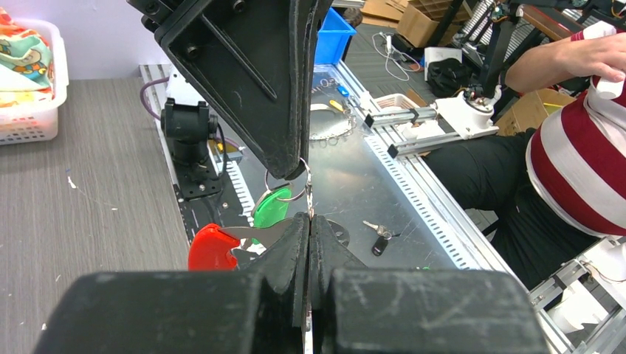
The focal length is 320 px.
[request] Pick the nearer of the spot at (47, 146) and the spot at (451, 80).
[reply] the spot at (47, 146)
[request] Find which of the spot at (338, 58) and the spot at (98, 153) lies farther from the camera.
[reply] the spot at (338, 58)
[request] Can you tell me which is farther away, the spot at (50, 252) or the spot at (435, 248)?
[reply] the spot at (435, 248)
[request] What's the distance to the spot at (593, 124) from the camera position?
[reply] roughly 66.8 cm
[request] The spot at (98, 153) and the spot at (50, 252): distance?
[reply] roughly 19.9 cm
